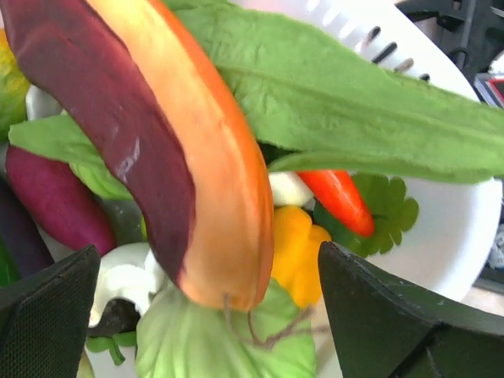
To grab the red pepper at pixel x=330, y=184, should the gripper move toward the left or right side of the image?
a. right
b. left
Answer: a
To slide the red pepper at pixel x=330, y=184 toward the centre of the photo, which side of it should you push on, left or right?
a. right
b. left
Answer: a
